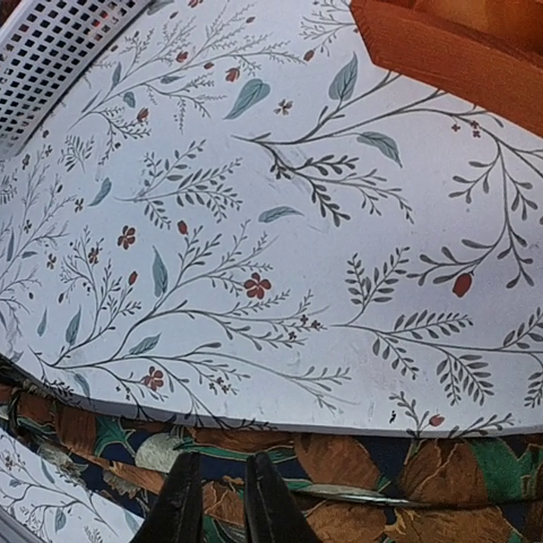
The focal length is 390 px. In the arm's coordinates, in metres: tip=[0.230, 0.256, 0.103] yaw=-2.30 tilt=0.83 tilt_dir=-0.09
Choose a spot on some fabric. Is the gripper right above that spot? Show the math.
Fabric: at (489, 489)
Going straight down, the gripper lands at: (329, 409)
Offset right in the picture ≈ 0.077 m
Offset up in the picture ≈ -0.037 m
Picture right, in the arm's axes = (cos(yaw), sin(yaw)) = (cos(-2.30), sin(-2.30)) = (-0.666, -0.746)
Picture up, in the arm's axes = (-sin(yaw), cos(yaw)) = (0.746, -0.666)
Move = offset right * picture right + offset up * picture up = 0.077 * (-0.666, -0.746) + (-0.037) * (0.746, -0.666) = (-0.079, -0.033) m
New position = tip + move = (0.230, 0.256) + (-0.079, -0.033) = (0.151, 0.223) m
Distance to move = sqrt((-0.079)^2 + (-0.033)^2) = 0.086 m
Lined up (within 0.02 m)? 0.086 >= 0.02, so no
